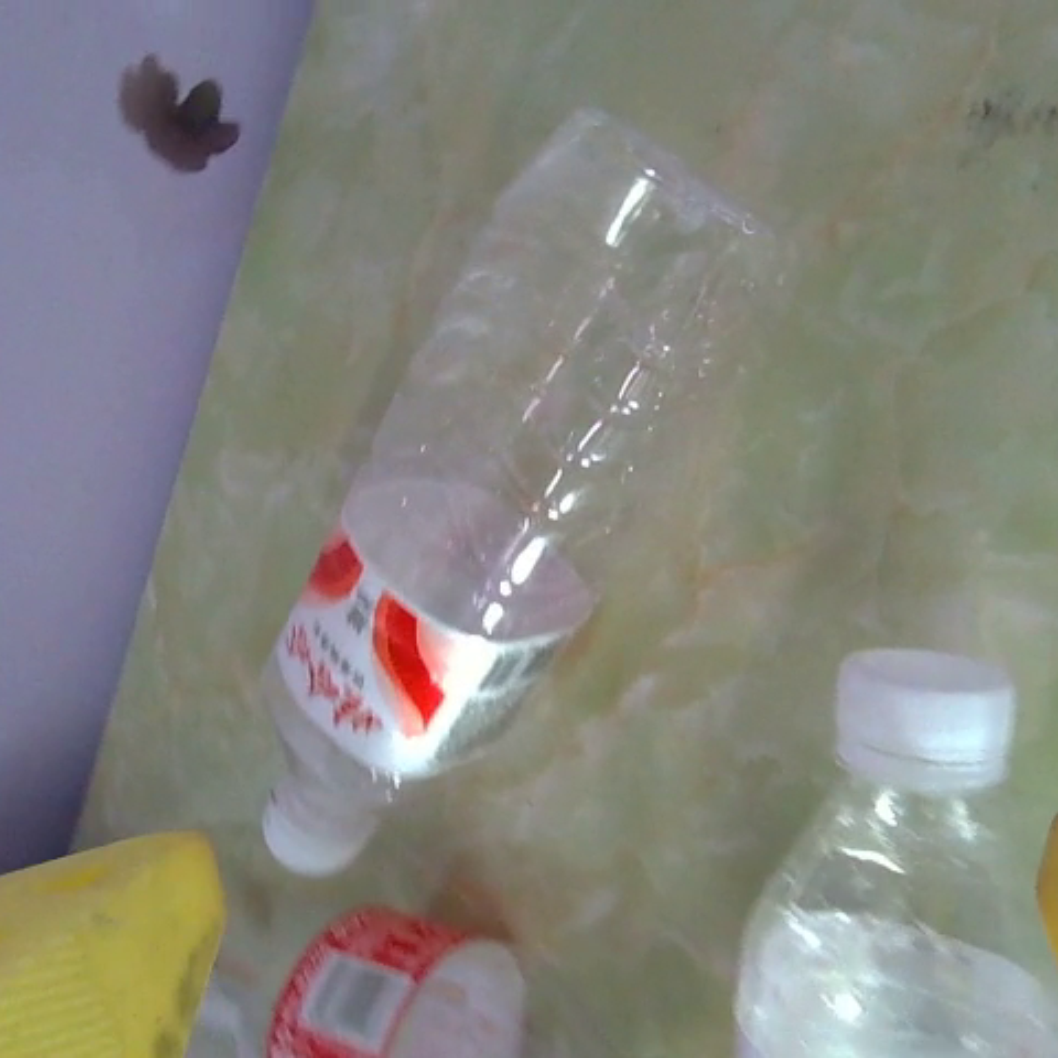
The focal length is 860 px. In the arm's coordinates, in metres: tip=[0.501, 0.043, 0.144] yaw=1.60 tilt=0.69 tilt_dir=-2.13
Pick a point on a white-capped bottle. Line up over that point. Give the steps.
White-capped bottle: at (915, 882)
Where the gripper would land: (869, 696)
Offset right in the picture ≈ -0.003 m
Offset up in the picture ≈ -0.053 m
Picture right, in the arm's axes = (cos(yaw), sin(yaw)) = (cos(1.60), sin(1.60)) = (-0.029, 1.000)
Picture up, in the arm's axes = (-sin(yaw), cos(yaw)) = (-1.000, -0.029)
Move = offset right × picture right + offset up × picture up = -0.003 × (-0.029, 1.000) + (-0.053) × (-1.000, -0.029) = (0.053, -0.001) m
Target = tip + move = (0.501, 0.043) + (0.053, -0.001) = (0.554, 0.042) m
Distance to move = √(0.053² + (-0.001)²) = 0.053 m
Lined up to begin with (within 0.02 m)? 0.053 ≥ 0.02, so no
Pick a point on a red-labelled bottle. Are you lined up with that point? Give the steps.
Red-labelled bottle: at (497, 530)
Where the gripper would land: (869, 696)
Offset right in the picture ≈ -0.077 m
Offset up in the picture ≈ 0.030 m
Picture right, in the arm's axes = (cos(yaw), sin(yaw)) = (cos(1.60), sin(1.60)) = (-0.029, 1.000)
Picture up, in the arm's axes = (-sin(yaw), cos(yaw)) = (-1.000, -0.029)
Move = offset right × picture right + offset up × picture up = -0.077 × (-0.029, 1.000) + 0.030 × (-1.000, -0.029) = (-0.028, -0.078) m
Target = tip + move = (0.501, 0.043) + (-0.028, -0.078) = (0.473, -0.035) m
Distance to move = √((-0.028)² + (-0.078)²) = 0.083 m
Lined up (within 0.02 m)? 0.083 ≥ 0.02, so no
